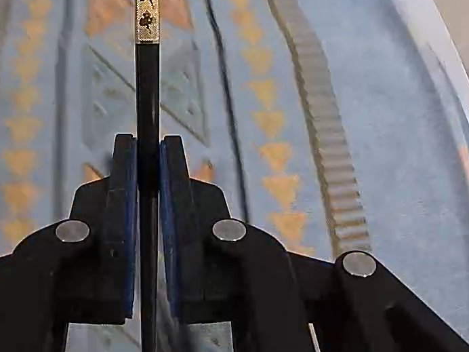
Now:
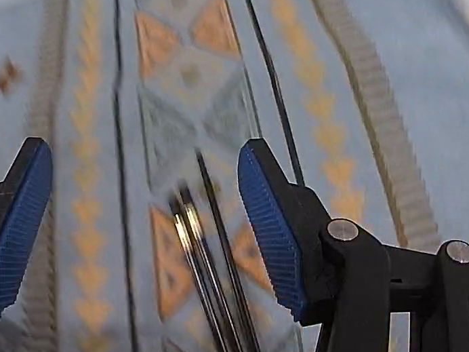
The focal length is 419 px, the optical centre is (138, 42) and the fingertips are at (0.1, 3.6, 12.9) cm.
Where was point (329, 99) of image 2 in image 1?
[273, 85]
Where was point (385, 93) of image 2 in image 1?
[326, 89]
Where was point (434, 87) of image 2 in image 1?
[372, 92]
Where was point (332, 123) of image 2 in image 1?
[273, 108]
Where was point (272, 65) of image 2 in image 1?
[221, 44]
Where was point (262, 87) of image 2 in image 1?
[209, 63]
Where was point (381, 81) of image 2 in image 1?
[324, 77]
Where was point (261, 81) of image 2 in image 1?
[209, 57]
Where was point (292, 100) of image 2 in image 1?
[237, 81]
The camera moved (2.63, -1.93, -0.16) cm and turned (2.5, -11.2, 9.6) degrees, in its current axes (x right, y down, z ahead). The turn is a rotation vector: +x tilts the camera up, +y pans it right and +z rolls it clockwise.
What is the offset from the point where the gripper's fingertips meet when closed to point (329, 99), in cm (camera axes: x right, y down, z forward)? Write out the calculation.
Match in image 1: (273, 85)
Lens distortion: too large to triangulate
Estimated depth ~ 29.2 cm
Right of the camera ~ 14.5 cm
Down from the camera ~ 4.3 cm
From the fingertips = (right, down, depth) - fingertips = (14.5, 4.3, 29.2) - (0.1, 3.6, 12.9) = (14.4, 0.7, 16.3) cm
Would the fingertips close on that exact spot? no
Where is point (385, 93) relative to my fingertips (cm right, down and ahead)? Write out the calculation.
Match in image 1: (326, 89)
Lens distortion: too large to triangulate
Estimated depth ~ 27.8 cm
Right of the camera ~ 18.9 cm
Down from the camera ~ 3.8 cm
From the fingertips = (right, down, depth) - fingertips = (18.9, 3.8, 27.8) - (0.1, 3.6, 12.9) = (18.8, 0.2, 14.9) cm
Would the fingertips close on that exact spot? no
